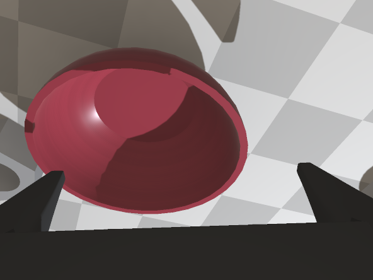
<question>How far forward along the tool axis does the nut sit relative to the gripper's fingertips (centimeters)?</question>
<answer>3.3 cm ahead.</answer>
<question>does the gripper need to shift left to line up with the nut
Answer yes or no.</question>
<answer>Yes</answer>
